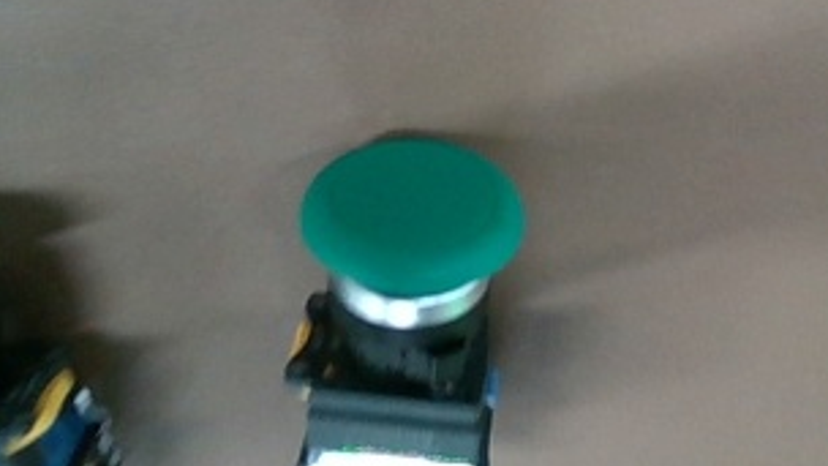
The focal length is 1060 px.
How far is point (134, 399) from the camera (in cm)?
22.8
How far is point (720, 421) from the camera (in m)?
0.227
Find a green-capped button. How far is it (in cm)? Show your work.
Position in the image: (407, 216)
Opposite edges: (300, 218), (524, 218)
Apparent span = 524 − 300 = 224 px
True span ≈ 3.8 cm
Distance from the camera = focal length × true span / apparent span = 1060 × 3.8 / 224 = 18.0 cm
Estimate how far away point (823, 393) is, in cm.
22.3
